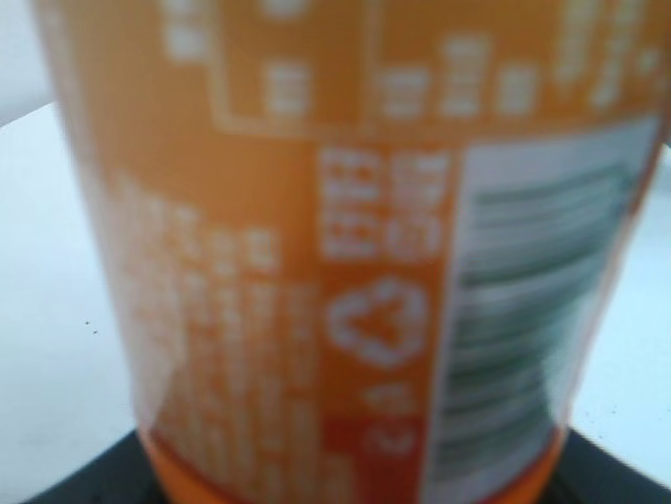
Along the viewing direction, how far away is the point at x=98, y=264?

Approx. 0.28 m

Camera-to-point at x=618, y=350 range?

Approx. 0.23 m

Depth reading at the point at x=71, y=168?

Approx. 0.40 m

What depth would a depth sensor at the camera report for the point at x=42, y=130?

Approx. 0.47 m

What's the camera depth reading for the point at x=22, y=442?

Approx. 0.19 m

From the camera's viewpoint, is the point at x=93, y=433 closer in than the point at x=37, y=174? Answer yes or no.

Yes

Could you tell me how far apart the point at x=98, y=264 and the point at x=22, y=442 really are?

Approx. 0.11 m

